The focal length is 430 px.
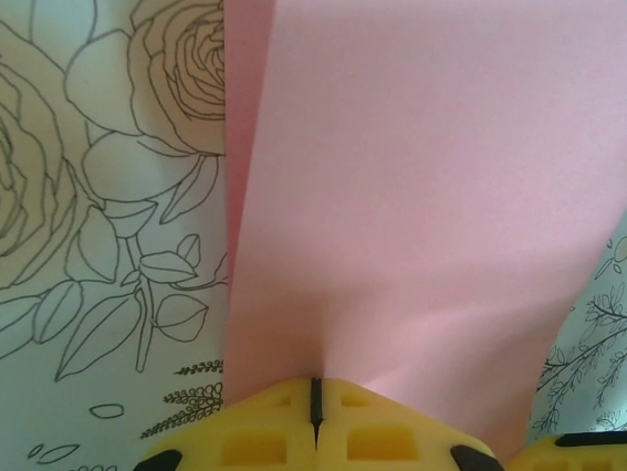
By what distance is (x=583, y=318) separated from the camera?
5.48 inches

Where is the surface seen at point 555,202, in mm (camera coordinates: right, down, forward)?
(64, -9, 114)

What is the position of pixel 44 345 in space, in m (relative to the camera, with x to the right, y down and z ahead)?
(-0.043, 0.017, 0.067)

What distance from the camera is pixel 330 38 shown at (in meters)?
0.074

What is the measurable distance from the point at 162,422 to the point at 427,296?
0.062m

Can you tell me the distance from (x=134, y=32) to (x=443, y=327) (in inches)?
3.53

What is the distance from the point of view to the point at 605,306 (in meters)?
0.144

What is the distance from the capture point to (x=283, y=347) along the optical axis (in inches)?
3.43

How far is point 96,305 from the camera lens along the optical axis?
6.9cm

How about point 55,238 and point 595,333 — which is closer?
point 55,238

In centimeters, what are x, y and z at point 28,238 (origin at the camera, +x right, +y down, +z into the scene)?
(-4.2, 0.0, 6.2)

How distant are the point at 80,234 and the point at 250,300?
0.031m

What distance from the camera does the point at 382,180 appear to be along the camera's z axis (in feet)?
0.282

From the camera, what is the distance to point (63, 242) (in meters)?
0.064

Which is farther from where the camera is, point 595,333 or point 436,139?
point 595,333

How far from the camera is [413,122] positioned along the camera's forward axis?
0.281 ft

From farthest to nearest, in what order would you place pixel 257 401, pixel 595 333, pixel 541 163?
pixel 595 333 → pixel 541 163 → pixel 257 401

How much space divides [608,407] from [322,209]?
0.157m

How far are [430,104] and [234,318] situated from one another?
0.057 m

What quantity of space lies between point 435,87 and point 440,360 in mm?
66

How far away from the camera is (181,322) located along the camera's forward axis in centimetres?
7.6

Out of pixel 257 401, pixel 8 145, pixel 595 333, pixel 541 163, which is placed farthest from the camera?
pixel 595 333

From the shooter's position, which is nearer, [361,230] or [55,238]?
[55,238]
